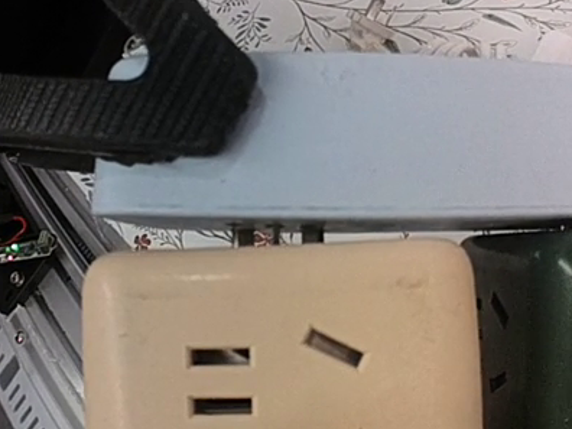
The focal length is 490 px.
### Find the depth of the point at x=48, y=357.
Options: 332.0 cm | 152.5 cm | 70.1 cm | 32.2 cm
32.2 cm

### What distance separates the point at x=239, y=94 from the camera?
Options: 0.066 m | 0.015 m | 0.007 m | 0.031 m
0.066 m

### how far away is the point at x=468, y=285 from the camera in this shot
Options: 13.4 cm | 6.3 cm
6.3 cm

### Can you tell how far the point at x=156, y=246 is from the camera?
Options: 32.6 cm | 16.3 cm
32.6 cm

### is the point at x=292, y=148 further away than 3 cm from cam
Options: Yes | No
Yes

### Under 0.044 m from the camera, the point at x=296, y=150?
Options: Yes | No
No

